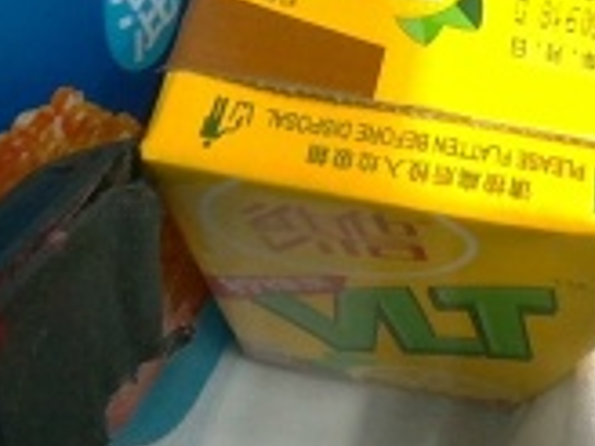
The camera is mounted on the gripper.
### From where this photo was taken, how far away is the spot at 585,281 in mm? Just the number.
96

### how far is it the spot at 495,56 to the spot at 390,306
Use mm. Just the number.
47

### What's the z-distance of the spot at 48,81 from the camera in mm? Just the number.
94

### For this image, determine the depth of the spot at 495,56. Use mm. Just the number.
91

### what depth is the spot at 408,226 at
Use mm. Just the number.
91

